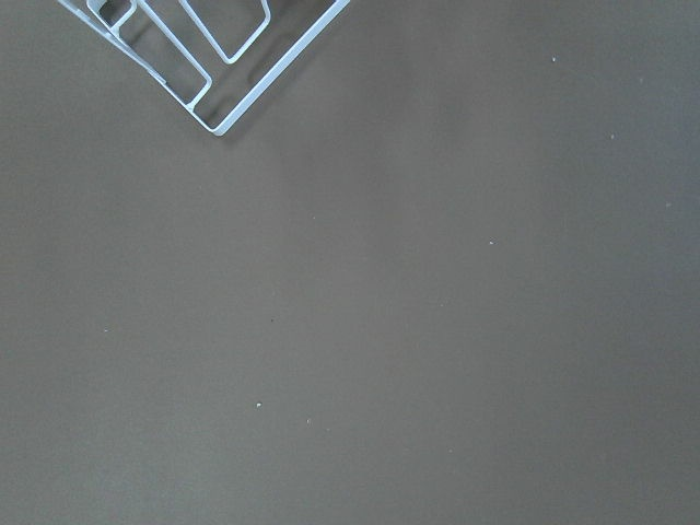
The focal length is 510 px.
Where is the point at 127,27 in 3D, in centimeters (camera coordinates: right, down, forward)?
(-15.9, -17.0, 36.2)

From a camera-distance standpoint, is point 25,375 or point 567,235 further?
point 25,375

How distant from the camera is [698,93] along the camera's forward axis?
13.48 inches

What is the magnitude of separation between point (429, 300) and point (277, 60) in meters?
0.200

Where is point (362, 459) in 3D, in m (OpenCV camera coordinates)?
(0.009, 0.140, 0.366)

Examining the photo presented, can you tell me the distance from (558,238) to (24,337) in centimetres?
39.4

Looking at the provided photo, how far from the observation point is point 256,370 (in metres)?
0.368

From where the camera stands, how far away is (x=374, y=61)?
355 millimetres

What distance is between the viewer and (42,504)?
0.382 metres

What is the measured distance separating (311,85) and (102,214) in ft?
0.585

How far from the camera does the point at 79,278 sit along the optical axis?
374mm

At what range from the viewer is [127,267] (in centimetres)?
37.1

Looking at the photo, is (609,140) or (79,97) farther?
(79,97)

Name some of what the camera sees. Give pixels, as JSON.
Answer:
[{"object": "wire rack", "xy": [209, 56]}]

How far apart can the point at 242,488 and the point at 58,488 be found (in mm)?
141

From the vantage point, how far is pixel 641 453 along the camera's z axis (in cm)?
35.3

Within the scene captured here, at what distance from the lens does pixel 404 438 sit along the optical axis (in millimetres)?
363
